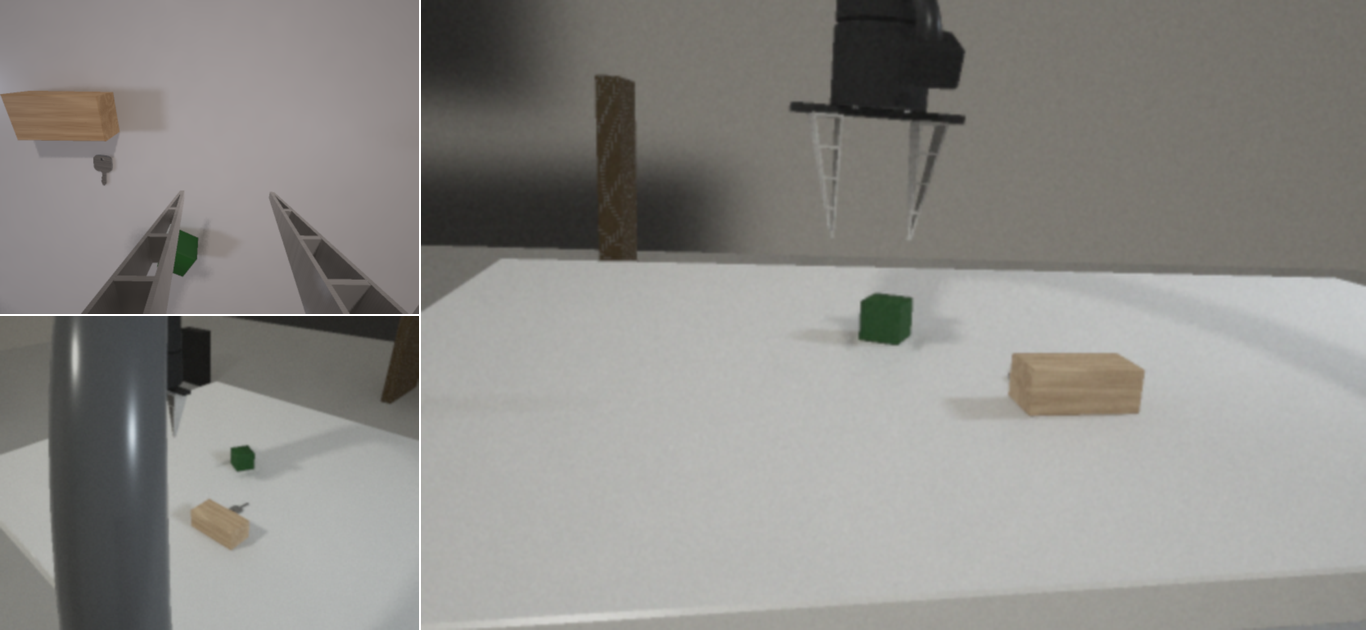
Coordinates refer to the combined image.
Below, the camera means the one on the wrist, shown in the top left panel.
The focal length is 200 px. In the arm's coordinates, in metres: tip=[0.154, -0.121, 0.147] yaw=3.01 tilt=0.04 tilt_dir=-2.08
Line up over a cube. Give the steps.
Cube: at (185, 253)
Going straight down, the gripper lands at: (218, 136)
Offset right in the image ≈ -0.038 m
Offset up in the image ≈ -0.139 m
Image right, in the arm's axes = (cos(yaw), sin(yaw)) = (cos(3.01), sin(3.01)) = (-0.991, 0.131)
Image up, in the arm's axes = (-sin(yaw), cos(yaw)) = (-0.131, -0.991)
Move = offset right × image right + offset up × image up = -0.038 × (-0.991, 0.131) + (-0.139) × (-0.131, -0.991) = (0.056, 0.133) m
Target = tip + move = (0.154, -0.121) + (0.056, 0.133) = (0.210, 0.012) m
Length of the move = √(0.056² + 0.133²) = 0.144 m
Lined up before the move (within 0.02 m)? 0.144 ≥ 0.02, so no
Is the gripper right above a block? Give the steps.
Block: at (62, 115)
Going straight down, the gripper lands at: (218, 136)
Offset right in the image ≈ -0.142 m
Offset up in the image ≈ 0.029 m
Image right, in the arm's axes = (cos(yaw), sin(yaw)) = (cos(3.01), sin(3.01)) = (-0.991, 0.131)
Image up, in the arm's axes = (-sin(yaw), cos(yaw)) = (-0.131, -0.991)
Move = offset right × image right + offset up × image up = -0.142 × (-0.991, 0.131) + 0.029 × (-0.131, -0.991) = (0.137, -0.047) m
Target = tip + move = (0.154, -0.121) + (0.137, -0.047) = (0.291, -0.168) m
Length of the move = √(0.137² + (-0.047)²) = 0.145 m
Lined up (within 0.02 m)? 0.145 ≥ 0.02, so no
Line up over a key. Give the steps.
Key: at (103, 166)
Going straight down, the gripper lands at: (218, 136)
Offset right in the image ≈ -0.133 m
Offset up in the image ≈ -0.037 m
Image right, in the arm's axes = (cos(yaw), sin(yaw)) = (cos(3.01), sin(3.01)) = (-0.991, 0.131)
Image up, in the arm's axes = (-sin(yaw), cos(yaw)) = (-0.131, -0.991)
Move = offset right × image right + offset up × image up = -0.133 × (-0.991, 0.131) + (-0.037) × (-0.131, -0.991) = (0.137, 0.019) m
Target = tip + move = (0.154, -0.121) + (0.137, 0.019) = (0.291, -0.102) m
Length of the move = √(0.137² + 0.019²) = 0.138 m
Lined up before the move (within 0.02 m)? 0.138 ≥ 0.02, so no
